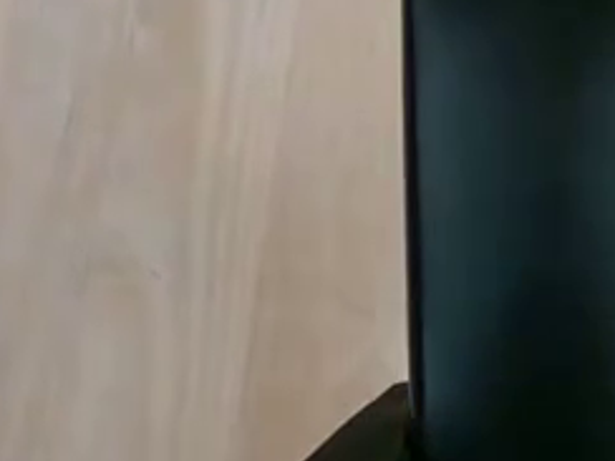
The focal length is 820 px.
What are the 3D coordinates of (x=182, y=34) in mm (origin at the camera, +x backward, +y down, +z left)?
(-261, -59, 36)

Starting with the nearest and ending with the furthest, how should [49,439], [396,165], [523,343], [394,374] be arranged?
[523,343] → [49,439] → [394,374] → [396,165]

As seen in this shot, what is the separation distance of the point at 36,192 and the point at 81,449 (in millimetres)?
71

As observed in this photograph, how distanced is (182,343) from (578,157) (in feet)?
0.541

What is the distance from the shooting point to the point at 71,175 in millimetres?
242

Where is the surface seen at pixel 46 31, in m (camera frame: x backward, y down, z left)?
(-0.253, -0.056, 0.072)

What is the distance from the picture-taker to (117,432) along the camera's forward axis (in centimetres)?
22.4

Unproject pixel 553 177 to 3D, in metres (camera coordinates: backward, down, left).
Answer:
(-0.087, -0.006, -0.027)

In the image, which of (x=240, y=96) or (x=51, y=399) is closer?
(x=51, y=399)

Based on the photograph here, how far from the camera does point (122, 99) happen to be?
9.90 inches

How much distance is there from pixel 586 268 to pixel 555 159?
1.3 centimetres

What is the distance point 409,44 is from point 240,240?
0.155 metres

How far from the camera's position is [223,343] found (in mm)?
236

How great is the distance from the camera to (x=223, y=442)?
22.8 centimetres

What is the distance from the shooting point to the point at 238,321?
23.8 cm

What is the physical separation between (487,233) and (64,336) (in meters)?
0.167

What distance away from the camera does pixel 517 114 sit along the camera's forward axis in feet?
0.293

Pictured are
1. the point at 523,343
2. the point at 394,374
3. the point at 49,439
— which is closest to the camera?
the point at 523,343

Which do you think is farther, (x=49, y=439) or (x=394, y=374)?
(x=394, y=374)

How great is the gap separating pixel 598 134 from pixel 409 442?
39 mm

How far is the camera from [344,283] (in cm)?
24.8

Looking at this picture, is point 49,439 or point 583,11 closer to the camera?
point 583,11

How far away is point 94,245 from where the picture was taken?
0.778 ft
